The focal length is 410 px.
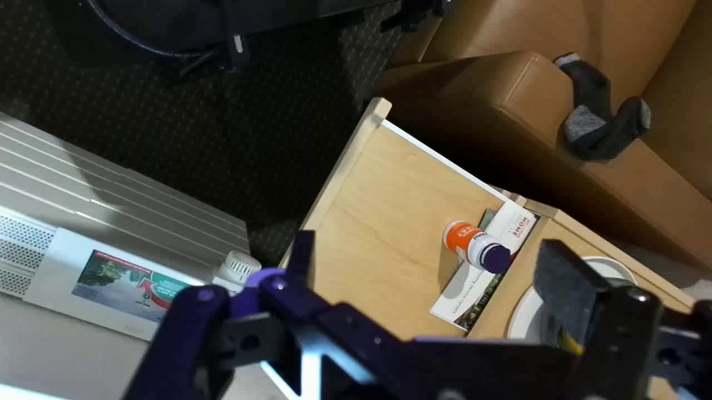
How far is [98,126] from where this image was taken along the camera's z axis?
3.525 ft

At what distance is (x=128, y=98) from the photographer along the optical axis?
107.8 centimetres

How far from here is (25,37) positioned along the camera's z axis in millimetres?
983

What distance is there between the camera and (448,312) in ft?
2.19

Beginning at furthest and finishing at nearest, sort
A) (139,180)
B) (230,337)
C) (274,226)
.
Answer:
1. (274,226)
2. (139,180)
3. (230,337)

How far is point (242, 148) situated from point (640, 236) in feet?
3.40

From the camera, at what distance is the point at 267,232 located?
1.27 meters

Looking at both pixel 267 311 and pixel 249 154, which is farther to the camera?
pixel 249 154

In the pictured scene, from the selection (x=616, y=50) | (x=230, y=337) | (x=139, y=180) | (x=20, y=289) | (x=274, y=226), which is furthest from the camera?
(x=274, y=226)

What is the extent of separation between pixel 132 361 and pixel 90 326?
0.09 m

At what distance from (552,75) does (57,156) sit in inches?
36.27

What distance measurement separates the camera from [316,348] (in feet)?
0.30

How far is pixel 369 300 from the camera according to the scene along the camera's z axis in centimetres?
62.5

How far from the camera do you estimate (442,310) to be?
0.66m

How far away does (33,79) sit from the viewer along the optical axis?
3.306 ft

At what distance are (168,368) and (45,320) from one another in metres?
0.63

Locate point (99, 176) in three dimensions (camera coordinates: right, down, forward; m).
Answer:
(-0.523, -0.053, 0.829)

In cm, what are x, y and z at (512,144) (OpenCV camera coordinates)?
(30.2, -11.3, 79.9)

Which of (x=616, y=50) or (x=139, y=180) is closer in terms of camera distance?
(x=139, y=180)

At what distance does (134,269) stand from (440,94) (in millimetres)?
645

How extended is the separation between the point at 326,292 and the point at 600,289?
0.50 meters

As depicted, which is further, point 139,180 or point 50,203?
point 139,180

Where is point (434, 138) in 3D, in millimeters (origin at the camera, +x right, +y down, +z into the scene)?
(214, -179, 1135)
